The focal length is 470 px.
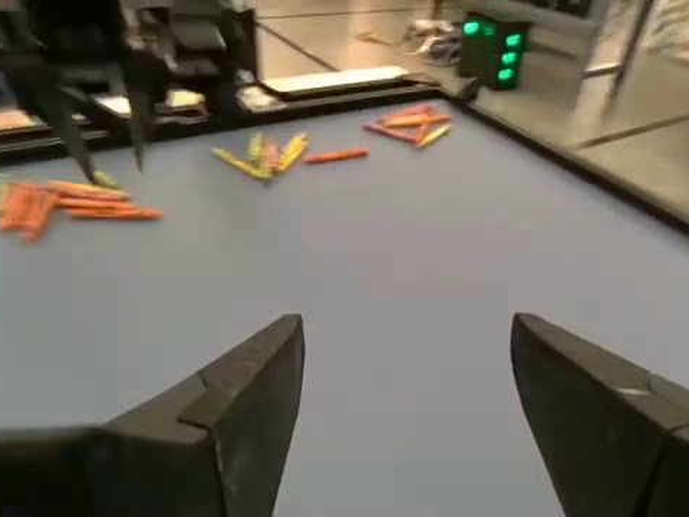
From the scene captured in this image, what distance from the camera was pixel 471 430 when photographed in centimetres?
30.3

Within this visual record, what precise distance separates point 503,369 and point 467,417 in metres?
0.053

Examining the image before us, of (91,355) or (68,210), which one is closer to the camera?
(91,355)

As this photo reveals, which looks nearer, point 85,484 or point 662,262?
point 85,484

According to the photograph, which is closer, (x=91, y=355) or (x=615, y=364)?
(x=615, y=364)

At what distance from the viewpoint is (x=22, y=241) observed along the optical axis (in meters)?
0.454

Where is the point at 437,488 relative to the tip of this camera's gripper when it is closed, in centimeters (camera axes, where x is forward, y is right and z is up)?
(16.4, 3.8, -11.7)

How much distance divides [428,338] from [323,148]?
0.350 meters

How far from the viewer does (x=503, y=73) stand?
3.509 meters

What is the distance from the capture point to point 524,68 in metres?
3.681

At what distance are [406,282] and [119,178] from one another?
14.13 inches

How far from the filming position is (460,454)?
0.290m

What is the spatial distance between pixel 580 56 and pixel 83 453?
3.977 metres

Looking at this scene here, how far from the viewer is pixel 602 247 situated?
1.525ft

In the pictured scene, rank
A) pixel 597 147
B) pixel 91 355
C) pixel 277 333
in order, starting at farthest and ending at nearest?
pixel 597 147 → pixel 91 355 → pixel 277 333

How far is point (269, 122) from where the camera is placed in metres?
0.685

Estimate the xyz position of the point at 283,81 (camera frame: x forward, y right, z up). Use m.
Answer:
(0.795, -0.102, 0.299)

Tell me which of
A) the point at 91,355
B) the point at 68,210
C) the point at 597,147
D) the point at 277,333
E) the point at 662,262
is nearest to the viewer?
the point at 277,333

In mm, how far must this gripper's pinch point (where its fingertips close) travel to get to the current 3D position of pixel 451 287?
314

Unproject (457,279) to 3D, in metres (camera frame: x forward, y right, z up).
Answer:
(0.423, 0.103, -0.019)

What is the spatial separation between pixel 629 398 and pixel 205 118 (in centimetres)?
66.1

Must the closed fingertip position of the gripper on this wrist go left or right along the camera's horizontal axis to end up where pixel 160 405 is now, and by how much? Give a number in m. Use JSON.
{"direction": "left", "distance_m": 0.042}

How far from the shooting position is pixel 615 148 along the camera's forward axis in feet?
9.097

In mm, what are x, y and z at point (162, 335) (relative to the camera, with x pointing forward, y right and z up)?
(364, -137, -58)

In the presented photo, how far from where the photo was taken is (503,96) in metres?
3.435

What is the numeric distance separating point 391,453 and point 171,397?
25.0cm

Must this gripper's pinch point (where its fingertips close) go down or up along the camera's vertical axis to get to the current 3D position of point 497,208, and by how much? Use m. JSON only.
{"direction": "up", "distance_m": 0.074}
